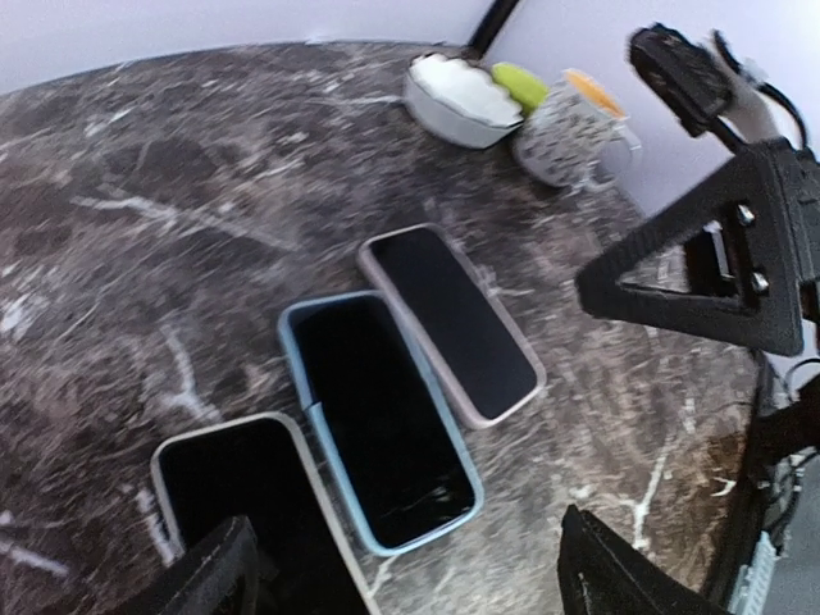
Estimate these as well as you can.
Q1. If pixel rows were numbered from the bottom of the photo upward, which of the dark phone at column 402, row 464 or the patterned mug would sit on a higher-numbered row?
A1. the patterned mug

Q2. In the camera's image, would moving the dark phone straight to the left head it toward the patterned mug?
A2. no

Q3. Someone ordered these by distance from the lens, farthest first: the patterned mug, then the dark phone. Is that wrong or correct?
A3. correct

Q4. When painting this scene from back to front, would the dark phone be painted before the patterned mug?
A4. no

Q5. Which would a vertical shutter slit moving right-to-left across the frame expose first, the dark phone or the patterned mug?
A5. the patterned mug

